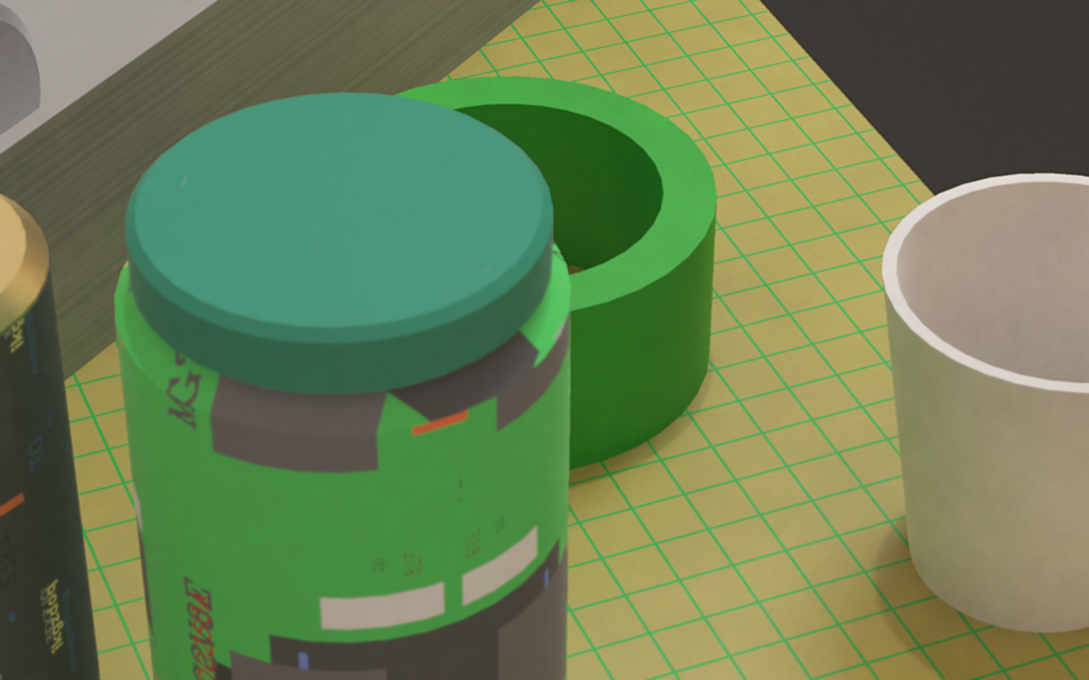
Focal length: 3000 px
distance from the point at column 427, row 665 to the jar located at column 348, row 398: 2.5 in
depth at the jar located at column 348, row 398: 20.8 in
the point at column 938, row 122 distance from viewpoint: 58.3 in
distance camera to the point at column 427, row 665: 22.2 in
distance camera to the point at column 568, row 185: 30.2 in
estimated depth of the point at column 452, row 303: 20.6 in
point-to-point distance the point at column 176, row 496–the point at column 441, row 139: 3.3 in
